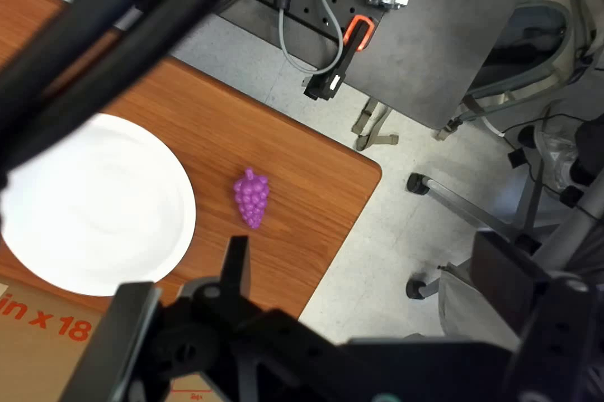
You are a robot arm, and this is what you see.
Ignore everything else; how wide is the grape? Round it. Answer: 4 centimetres
Determine the distance from the table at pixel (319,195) to the grape at pixel (251,197). Round it. Answer: 10 centimetres
Camera distance of the bowl? Round it. Answer: 51 centimetres
